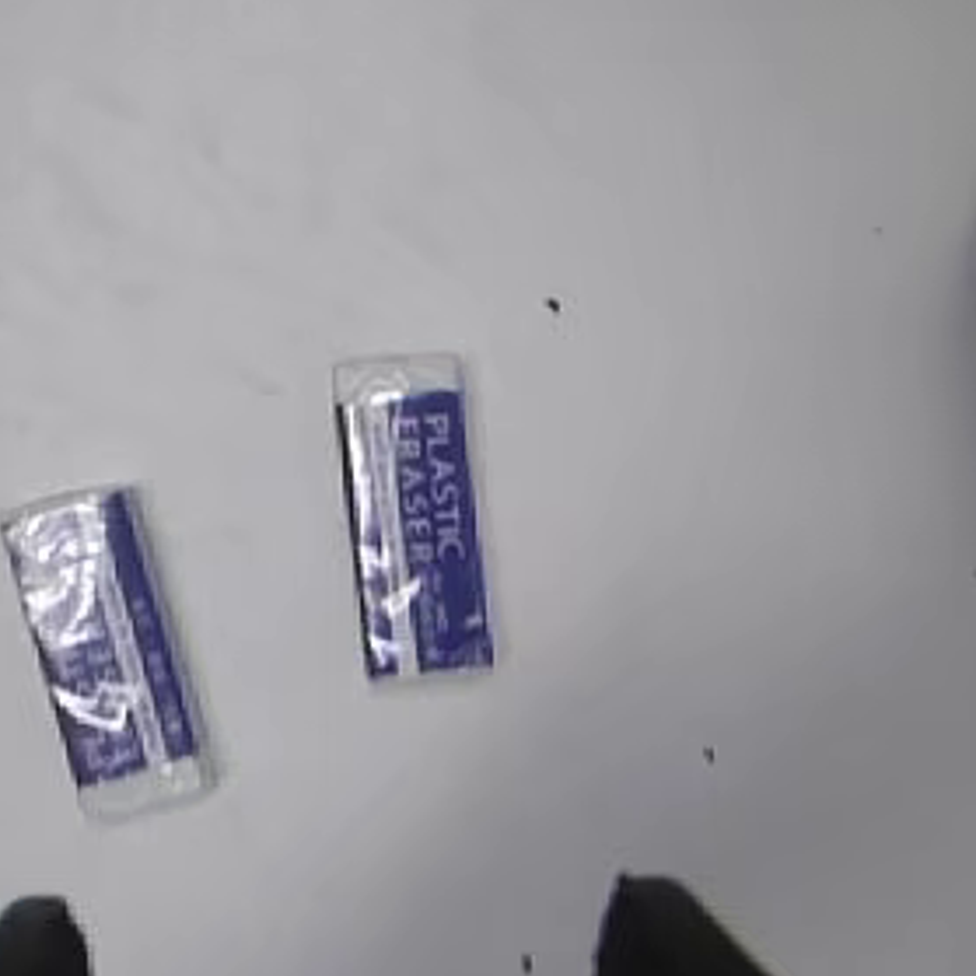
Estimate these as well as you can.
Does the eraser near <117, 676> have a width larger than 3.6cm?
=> No.
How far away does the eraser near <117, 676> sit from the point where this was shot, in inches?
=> Approx. 10.3in.
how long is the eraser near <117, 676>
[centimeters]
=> Approx. 5.0cm.
